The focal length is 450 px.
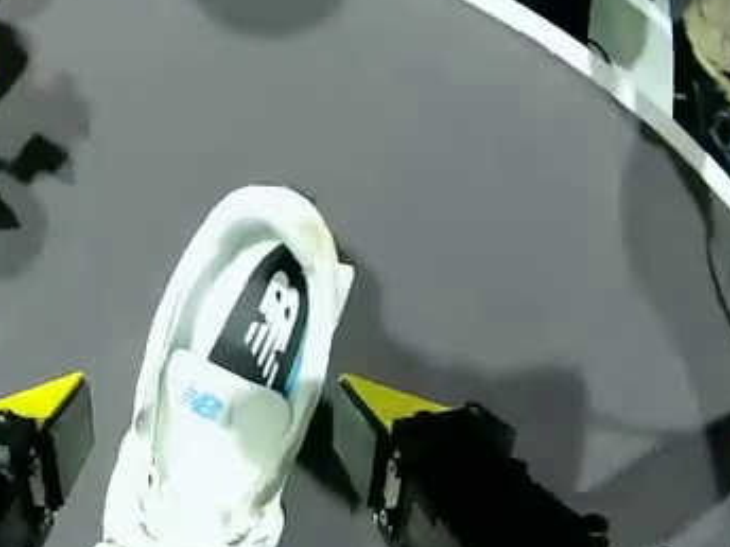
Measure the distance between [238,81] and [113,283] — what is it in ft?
0.580

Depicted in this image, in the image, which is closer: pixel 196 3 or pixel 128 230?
pixel 128 230

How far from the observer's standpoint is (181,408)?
0.584 feet

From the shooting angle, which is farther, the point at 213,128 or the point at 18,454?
the point at 213,128

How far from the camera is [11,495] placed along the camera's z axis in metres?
0.056

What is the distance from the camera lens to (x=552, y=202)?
32.6cm

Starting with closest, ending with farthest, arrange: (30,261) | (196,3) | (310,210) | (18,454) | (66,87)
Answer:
(18,454) → (310,210) → (30,261) → (66,87) → (196,3)

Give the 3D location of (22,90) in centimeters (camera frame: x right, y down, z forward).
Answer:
(-28.9, -15.8, 28.0)

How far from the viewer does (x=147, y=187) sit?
0.284 meters

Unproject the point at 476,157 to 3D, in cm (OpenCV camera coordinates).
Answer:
(8.6, -8.2, 32.3)

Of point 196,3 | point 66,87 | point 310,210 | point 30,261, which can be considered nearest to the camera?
point 310,210

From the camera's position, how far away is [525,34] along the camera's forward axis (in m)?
0.355

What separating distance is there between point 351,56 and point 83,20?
24.7 centimetres

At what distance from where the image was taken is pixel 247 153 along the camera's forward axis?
29.9 centimetres

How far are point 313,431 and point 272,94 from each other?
9.41 inches

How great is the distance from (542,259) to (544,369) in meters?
0.078

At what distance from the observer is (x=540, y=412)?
300mm

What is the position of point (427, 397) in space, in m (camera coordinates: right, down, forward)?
(0.045, 0.082, 0.291)

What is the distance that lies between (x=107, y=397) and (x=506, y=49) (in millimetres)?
417

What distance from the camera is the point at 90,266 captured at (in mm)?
270

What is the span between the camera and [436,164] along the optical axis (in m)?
0.317

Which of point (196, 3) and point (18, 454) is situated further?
point (196, 3)

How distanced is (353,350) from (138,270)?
15.3cm
